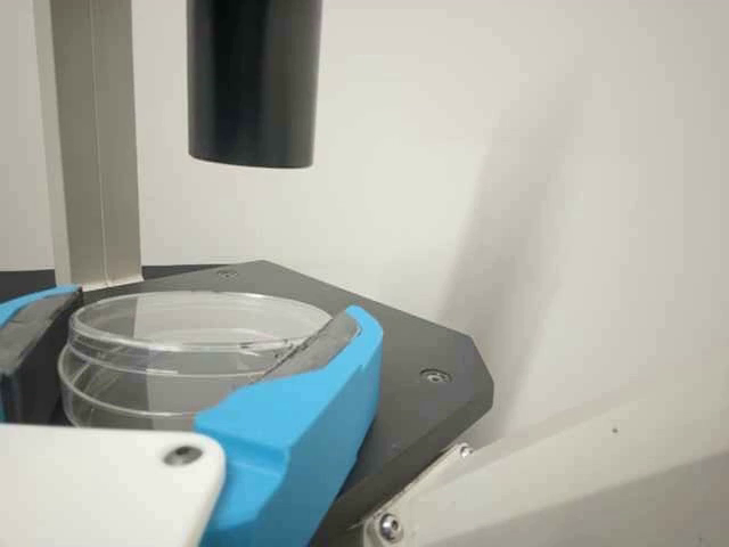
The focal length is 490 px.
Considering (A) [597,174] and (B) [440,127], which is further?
(B) [440,127]

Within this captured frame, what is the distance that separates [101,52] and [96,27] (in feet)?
0.038

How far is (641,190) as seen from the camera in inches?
10.59

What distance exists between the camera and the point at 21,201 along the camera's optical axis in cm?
80.5

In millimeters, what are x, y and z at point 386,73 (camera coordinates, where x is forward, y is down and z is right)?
(412, -164, 18)

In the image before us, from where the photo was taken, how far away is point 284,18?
0.508 ft

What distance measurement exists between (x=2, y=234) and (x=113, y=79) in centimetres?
71.7

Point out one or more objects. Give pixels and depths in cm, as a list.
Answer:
- dark condenser tube (252, 80): 15.7 cm

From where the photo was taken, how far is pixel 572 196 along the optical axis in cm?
30.0

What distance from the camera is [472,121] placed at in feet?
1.155

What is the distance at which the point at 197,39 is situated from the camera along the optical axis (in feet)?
0.521

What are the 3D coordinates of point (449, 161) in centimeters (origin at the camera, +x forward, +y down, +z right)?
(37.1, -8.3, 6.3)

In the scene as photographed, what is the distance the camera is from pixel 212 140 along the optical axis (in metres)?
0.162

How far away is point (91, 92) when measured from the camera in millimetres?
263

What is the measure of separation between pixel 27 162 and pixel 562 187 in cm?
81.7

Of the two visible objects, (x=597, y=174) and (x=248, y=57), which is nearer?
(x=248, y=57)

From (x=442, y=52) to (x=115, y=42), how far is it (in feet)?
0.704

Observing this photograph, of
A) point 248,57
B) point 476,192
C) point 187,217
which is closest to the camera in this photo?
point 248,57
